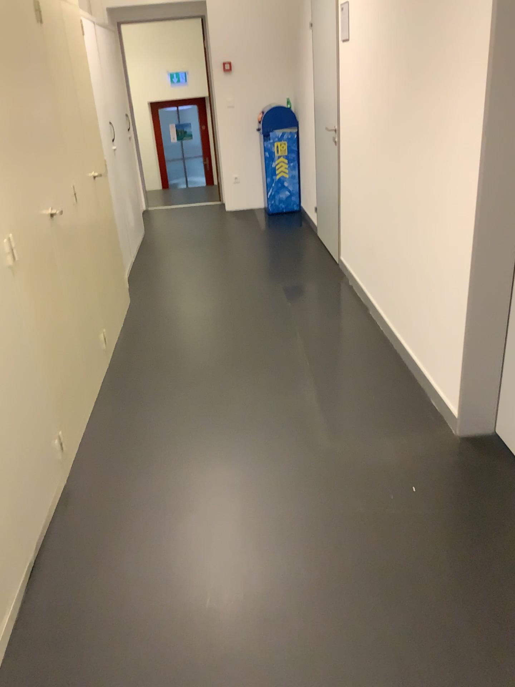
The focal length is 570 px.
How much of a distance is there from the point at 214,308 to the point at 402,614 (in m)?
2.55

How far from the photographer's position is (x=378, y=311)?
352 cm

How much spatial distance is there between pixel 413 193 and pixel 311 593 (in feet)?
5.98

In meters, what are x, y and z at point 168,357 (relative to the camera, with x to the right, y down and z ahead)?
(-0.50, 0.12, 3.26)

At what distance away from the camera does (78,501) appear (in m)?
2.20

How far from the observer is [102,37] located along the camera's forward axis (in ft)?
14.4

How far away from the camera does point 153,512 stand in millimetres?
2113

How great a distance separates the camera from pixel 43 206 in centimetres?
225

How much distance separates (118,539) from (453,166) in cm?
184

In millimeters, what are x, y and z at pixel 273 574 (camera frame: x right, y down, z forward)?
(55, 754, 1810)

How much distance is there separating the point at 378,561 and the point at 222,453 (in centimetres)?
82

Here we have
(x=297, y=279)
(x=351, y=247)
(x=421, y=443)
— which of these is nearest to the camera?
(x=421, y=443)

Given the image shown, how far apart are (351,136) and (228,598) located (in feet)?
9.90

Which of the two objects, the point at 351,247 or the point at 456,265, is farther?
the point at 351,247

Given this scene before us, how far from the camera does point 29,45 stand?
7.46 ft

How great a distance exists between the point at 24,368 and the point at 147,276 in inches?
108

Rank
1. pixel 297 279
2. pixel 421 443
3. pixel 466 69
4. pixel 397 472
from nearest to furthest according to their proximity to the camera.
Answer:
pixel 466 69, pixel 397 472, pixel 421 443, pixel 297 279

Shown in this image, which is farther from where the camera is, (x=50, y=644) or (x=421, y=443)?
(x=421, y=443)

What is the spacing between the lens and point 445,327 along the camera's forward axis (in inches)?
94.4

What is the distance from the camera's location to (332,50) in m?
4.44

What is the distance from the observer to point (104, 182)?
141 inches

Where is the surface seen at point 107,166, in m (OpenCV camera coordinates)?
(-0.98, -1.11, 3.76)

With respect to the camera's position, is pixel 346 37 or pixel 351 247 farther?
pixel 351 247
